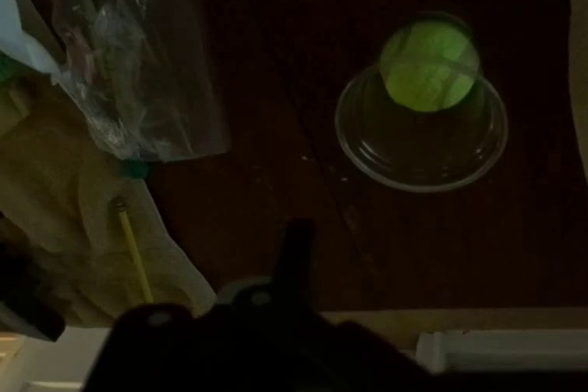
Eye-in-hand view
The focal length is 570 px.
Q1. With x increasing rightward, is the step dx from the yellow-green ball to the image centre positive?
A1. no

Q2. Which vertical line of a 3x3 composition grid lies closer to the yellow-green ball: right or left?
A2. right

